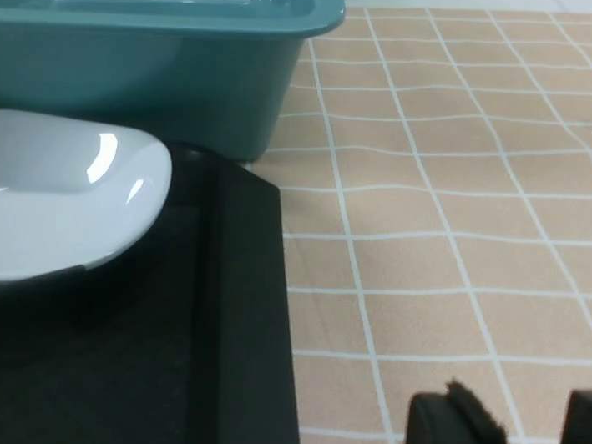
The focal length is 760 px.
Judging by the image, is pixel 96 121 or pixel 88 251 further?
pixel 96 121

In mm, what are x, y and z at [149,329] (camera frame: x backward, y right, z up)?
(-313, -61, -45)

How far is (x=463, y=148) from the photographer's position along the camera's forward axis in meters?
0.461

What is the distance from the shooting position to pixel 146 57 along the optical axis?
36.9cm

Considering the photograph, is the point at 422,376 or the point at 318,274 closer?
the point at 422,376

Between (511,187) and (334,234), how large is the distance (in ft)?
0.368

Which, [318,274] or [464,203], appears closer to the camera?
[318,274]

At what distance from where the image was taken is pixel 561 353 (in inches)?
12.95

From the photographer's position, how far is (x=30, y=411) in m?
0.274

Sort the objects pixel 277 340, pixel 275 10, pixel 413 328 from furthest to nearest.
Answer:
pixel 275 10, pixel 413 328, pixel 277 340

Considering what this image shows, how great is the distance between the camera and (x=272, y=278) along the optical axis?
306 millimetres

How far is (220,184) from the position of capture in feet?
1.208

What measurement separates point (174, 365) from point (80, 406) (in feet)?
0.132

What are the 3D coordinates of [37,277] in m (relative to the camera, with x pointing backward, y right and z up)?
(-0.286, -0.100, -0.021)

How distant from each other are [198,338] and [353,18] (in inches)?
14.97

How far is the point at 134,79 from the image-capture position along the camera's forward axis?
380 millimetres

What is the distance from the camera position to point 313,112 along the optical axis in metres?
0.485

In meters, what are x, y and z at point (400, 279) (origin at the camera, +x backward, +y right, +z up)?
(-0.360, 0.049, -0.027)

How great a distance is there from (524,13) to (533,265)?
0.335 metres

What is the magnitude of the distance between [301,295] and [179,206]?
0.279 ft

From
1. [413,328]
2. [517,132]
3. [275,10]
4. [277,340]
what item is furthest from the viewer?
[275,10]

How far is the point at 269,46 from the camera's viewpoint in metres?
0.368

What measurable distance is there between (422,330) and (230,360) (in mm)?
102
